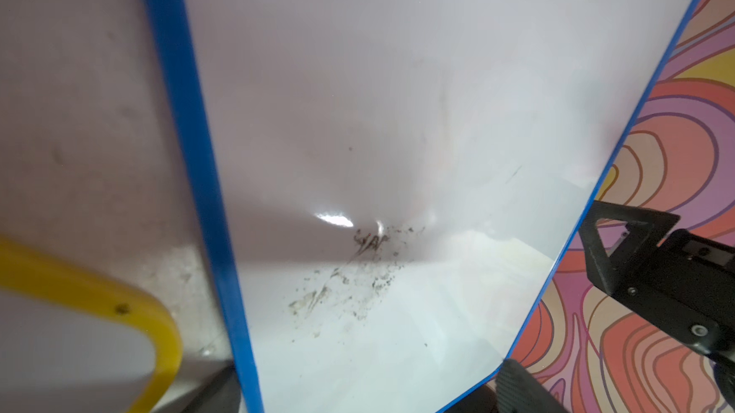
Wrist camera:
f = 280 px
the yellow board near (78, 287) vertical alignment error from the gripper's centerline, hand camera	up: 5.4 cm
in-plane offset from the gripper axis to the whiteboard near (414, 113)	right: 1.6 cm and up: 7.8 cm
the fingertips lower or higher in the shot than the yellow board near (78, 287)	lower
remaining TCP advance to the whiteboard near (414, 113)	2.2 cm
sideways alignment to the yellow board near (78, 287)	left: 5.3 cm
